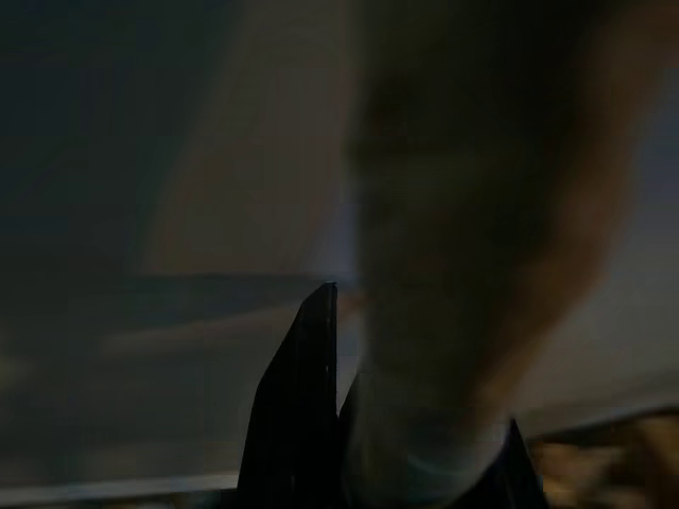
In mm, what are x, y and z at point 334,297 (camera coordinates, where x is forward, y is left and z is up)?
(92, 2, -9)

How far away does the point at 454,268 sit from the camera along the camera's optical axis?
0.238 ft

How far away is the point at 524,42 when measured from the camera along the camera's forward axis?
7.5cm

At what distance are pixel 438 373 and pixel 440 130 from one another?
4.4cm

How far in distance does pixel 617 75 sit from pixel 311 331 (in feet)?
0.25

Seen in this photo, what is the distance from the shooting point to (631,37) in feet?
0.26

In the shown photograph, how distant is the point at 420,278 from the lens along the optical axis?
7.8cm

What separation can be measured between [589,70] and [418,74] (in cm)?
3.1

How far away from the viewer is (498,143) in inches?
3.09

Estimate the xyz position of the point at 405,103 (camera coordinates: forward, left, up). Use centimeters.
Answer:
(8.5, -1.2, 2.9)

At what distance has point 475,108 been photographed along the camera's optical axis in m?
0.08

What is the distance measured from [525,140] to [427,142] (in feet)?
0.06

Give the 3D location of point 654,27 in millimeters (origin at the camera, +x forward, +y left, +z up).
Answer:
(80, -58, 42)

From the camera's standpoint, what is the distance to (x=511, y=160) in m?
0.08

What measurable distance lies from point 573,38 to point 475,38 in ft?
0.06

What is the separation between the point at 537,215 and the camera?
71 millimetres

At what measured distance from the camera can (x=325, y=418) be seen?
0.07 meters
